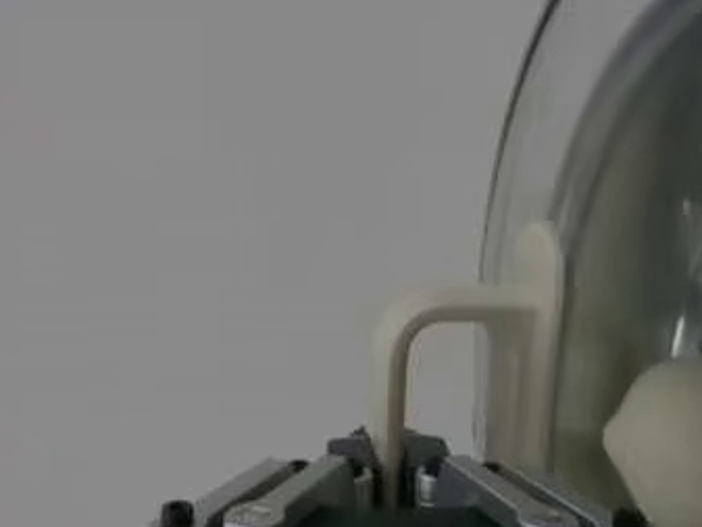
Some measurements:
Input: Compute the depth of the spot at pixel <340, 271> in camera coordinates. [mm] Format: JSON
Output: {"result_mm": 550}
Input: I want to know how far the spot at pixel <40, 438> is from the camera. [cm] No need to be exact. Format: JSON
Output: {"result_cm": 54}
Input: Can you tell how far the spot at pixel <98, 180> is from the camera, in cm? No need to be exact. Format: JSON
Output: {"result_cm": 53}
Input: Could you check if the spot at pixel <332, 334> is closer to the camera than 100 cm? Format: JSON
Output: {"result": true}
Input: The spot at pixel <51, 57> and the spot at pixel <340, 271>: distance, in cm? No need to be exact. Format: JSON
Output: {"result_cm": 27}
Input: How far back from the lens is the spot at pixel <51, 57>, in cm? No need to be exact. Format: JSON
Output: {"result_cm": 52}
